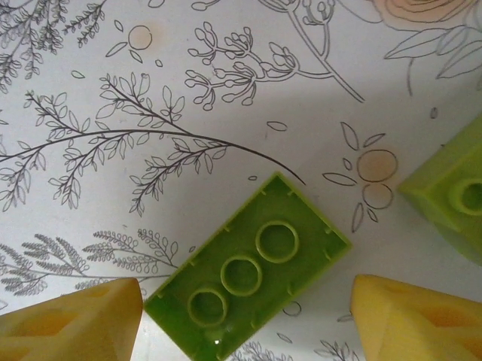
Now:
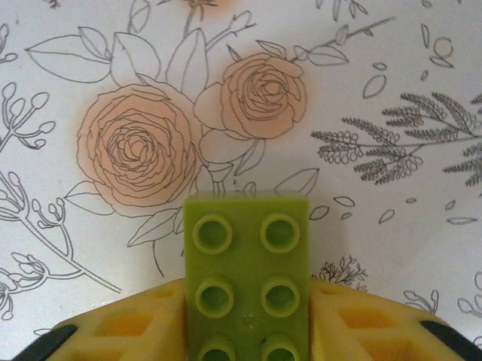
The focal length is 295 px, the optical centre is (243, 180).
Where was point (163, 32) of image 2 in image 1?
out of view
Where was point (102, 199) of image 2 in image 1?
[373, 6]
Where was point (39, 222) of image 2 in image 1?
[305, 17]
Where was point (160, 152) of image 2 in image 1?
out of view
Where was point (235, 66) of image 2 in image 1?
out of view
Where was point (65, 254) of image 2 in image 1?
[320, 54]
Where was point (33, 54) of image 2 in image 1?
out of view
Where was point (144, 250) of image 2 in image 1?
[400, 63]
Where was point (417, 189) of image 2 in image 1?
out of view
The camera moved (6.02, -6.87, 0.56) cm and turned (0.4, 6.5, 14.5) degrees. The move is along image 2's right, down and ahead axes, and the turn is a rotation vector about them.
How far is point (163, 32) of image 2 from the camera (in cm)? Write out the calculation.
In image 1: out of view, so can't triangulate
Depth by eye ≈ 8.8 cm
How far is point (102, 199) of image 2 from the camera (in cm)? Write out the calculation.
In image 1: (373, 6)
Lens distortion: small
Without the rotation = (373, 6) rotated by (-0.4, -6.5, -14.5) degrees = (290, -7)
Shift in y = -7 − 199 = -206 px
Pixels from centre = -7 − 180 = -187 px
Depth = (focal length × move down − pixels from centre × move ahead) / shift = (295 × (-6.87) − (-187) × 0.56) / (-206) = (-2026.65 − (-104.72)) / (-206) = -1921.93 / (-206) = 9.3 cm
